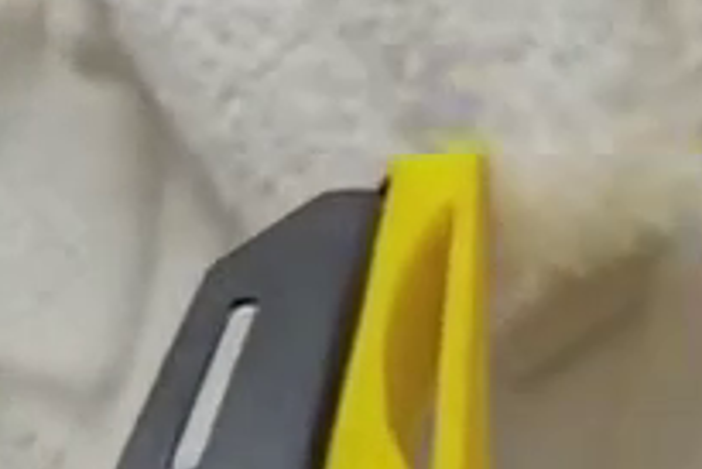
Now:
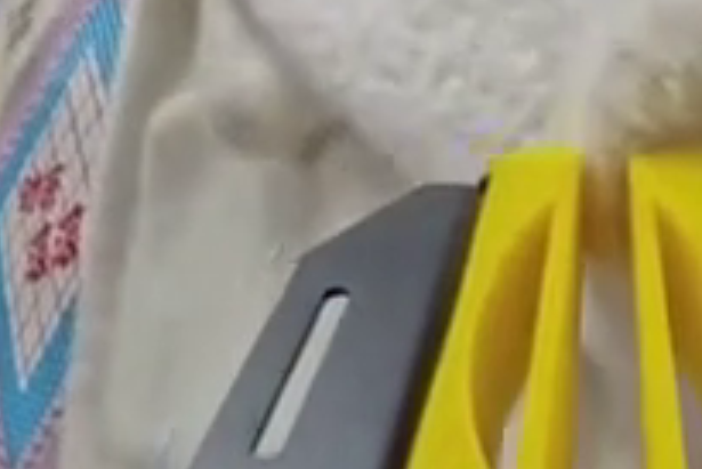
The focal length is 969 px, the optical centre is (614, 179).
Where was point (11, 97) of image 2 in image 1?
out of view
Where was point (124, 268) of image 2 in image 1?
out of view
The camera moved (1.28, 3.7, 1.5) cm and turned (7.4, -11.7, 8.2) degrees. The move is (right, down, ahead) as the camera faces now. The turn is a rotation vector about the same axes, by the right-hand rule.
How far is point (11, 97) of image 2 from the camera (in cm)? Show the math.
In image 1: out of view, so can't triangulate
Depth by eye: about 72.6 cm
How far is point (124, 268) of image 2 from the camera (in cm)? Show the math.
In image 1: out of view, so can't triangulate
Depth by eye: about 42.8 cm
